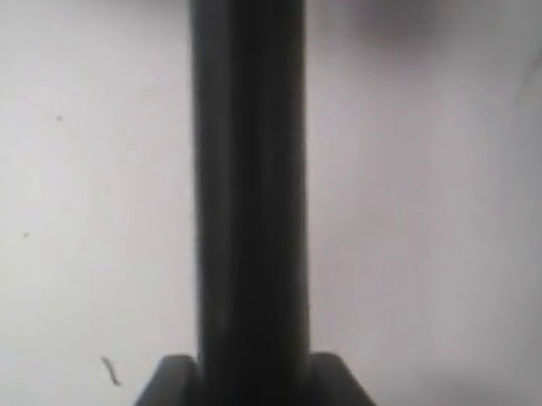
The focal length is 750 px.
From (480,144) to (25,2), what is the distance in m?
0.073

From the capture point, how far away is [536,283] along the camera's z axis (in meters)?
0.120

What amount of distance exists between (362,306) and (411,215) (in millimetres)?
20

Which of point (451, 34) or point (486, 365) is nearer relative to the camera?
point (451, 34)

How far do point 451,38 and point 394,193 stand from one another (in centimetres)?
2.5

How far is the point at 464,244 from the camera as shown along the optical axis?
0.120 meters

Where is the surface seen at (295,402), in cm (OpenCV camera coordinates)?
(0.3, 2.6, 9.8)

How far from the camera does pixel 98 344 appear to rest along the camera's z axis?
148 mm

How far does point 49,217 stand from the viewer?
0.136 metres

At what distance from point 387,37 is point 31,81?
0.191ft

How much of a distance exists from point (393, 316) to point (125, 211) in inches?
1.97

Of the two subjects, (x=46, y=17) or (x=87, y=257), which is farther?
(x=87, y=257)

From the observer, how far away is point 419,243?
0.400 feet

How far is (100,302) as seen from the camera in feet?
0.469

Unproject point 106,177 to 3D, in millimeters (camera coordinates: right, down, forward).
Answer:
(-29, -4, 130)

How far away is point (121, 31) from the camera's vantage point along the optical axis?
0.116m

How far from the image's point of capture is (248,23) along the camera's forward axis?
9.8 centimetres

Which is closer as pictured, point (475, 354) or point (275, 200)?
point (275, 200)

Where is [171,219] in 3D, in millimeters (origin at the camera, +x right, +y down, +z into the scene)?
(-17, 3, 130)

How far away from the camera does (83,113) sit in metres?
0.125

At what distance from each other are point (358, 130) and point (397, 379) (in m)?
0.048
